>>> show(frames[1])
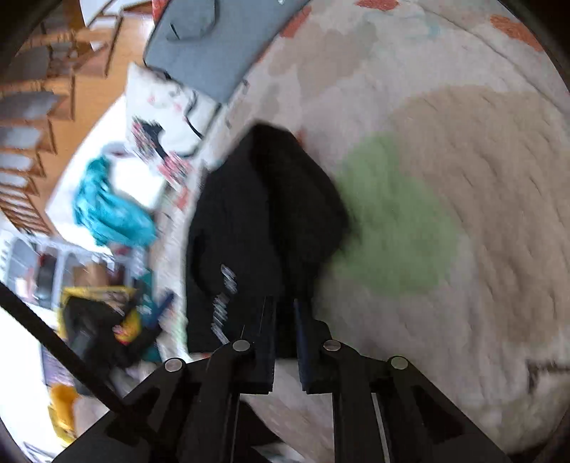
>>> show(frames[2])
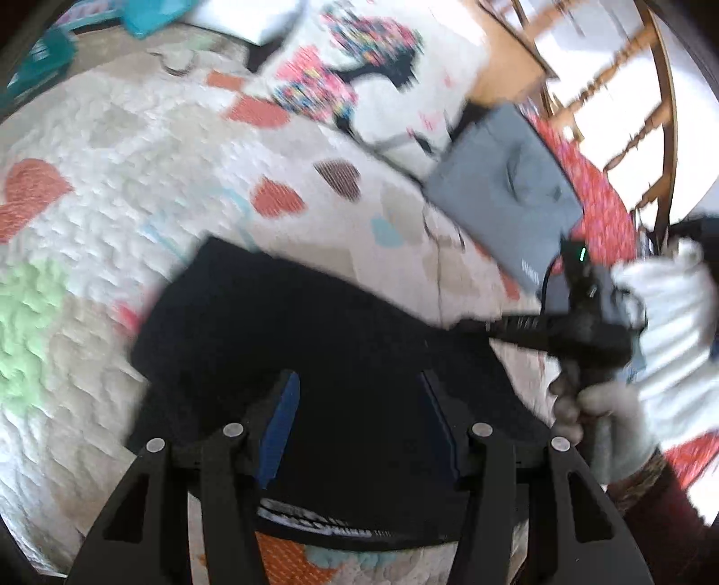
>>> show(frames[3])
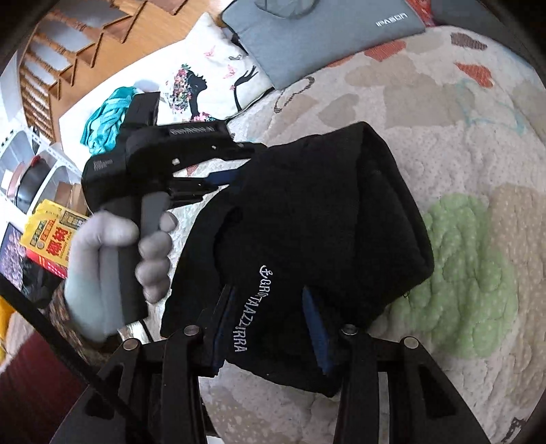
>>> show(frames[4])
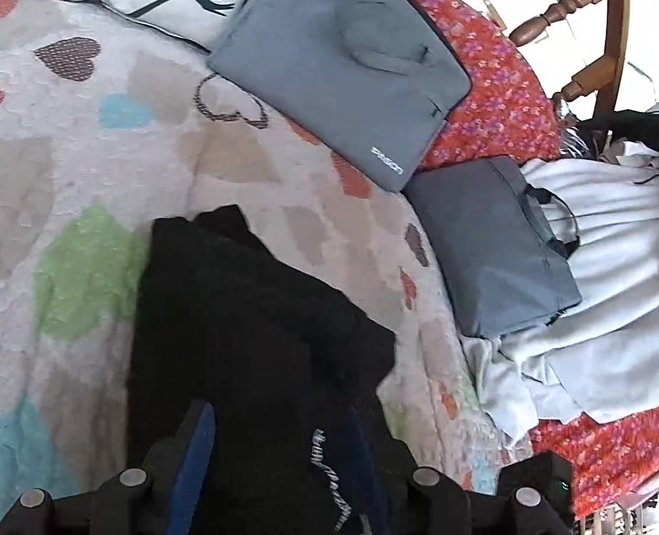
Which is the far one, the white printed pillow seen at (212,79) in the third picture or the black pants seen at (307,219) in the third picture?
white printed pillow

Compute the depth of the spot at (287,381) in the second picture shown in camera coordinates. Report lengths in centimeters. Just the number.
10.5

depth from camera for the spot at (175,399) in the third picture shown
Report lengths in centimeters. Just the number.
4.1

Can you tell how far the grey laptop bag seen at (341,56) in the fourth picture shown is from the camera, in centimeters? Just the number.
44.8

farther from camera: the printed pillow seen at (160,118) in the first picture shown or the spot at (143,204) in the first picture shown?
spot at (143,204) in the first picture shown

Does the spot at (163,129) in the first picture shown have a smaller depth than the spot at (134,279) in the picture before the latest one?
no

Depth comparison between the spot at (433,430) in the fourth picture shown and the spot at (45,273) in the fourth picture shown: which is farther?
spot at (433,430) in the fourth picture shown

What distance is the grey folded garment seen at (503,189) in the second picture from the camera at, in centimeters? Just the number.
46.2

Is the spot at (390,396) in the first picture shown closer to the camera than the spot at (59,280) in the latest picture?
yes

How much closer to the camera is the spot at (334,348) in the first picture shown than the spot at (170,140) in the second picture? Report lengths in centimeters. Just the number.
12.8

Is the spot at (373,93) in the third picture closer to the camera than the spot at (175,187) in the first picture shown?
yes

